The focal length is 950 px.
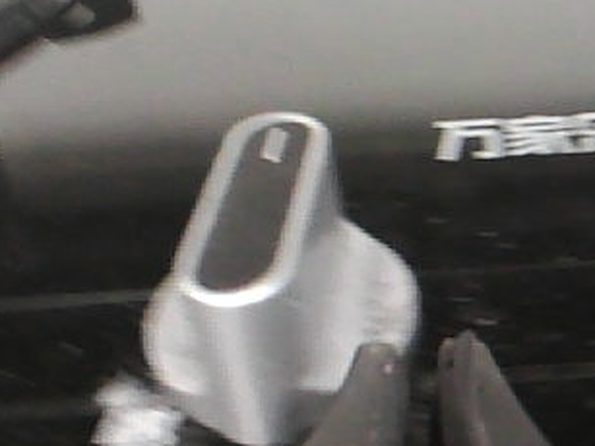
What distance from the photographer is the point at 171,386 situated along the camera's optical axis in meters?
0.144

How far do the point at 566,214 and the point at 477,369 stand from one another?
99mm

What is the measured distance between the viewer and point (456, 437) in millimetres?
91

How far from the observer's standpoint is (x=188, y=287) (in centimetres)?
13.2

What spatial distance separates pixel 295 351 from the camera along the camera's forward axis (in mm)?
136

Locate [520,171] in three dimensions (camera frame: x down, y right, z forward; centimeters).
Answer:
(-1.1, 4.9, 20.7)

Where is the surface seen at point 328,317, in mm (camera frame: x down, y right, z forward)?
(14, 5, 144)

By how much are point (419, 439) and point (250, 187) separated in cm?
4.7

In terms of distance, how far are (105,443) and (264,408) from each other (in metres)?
0.042

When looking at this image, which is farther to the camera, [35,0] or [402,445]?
[35,0]

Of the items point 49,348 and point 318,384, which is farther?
point 49,348

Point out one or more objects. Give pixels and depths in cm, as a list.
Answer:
- silver knob (268,276): 13.0 cm

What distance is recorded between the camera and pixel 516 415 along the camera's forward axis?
93mm

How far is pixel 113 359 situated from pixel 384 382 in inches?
3.66

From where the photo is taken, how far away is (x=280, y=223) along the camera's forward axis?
0.137 meters

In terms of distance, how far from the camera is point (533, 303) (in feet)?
0.577

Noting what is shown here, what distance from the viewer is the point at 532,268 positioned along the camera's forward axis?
18.3cm
